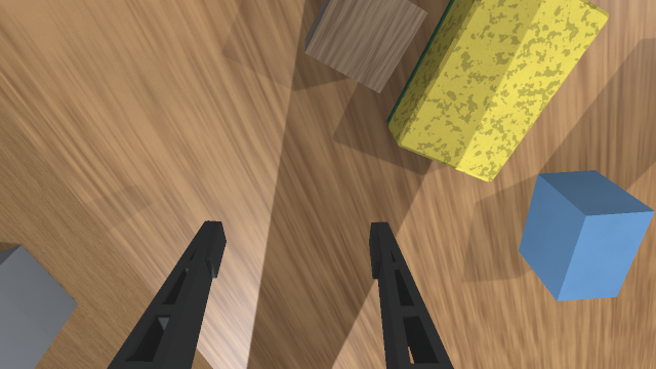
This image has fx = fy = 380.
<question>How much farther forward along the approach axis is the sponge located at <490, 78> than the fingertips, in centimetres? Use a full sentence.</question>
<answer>The approach-axis offset between the TCP and the sponge located at <490, 78> is 8.7 centimetres.</answer>
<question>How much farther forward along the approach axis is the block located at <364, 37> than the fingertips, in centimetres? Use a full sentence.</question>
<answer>The approach-axis offset between the TCP and the block located at <364, 37> is 8.1 centimetres.</answer>
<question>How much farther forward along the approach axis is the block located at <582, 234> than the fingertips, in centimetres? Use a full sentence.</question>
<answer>The approach-axis offset between the TCP and the block located at <582, 234> is 5.4 centimetres.</answer>
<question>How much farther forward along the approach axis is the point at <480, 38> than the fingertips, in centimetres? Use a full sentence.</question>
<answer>The approach-axis offset between the TCP and the point at <480, 38> is 9.0 centimetres.</answer>
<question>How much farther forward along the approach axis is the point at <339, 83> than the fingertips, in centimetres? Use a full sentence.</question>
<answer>The approach-axis offset between the TCP and the point at <339, 83> is 11.6 centimetres.</answer>
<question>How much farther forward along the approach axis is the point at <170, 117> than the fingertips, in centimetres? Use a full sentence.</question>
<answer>The approach-axis offset between the TCP and the point at <170, 117> is 10.6 centimetres.</answer>
